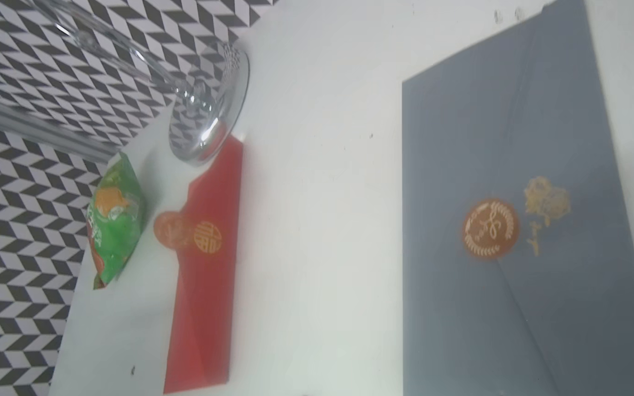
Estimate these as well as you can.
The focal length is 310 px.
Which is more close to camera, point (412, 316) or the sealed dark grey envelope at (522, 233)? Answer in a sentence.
It's the sealed dark grey envelope at (522, 233).
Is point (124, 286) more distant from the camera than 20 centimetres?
yes
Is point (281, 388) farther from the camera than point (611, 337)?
yes
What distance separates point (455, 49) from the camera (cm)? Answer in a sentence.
It's about 19.3 centimetres away.
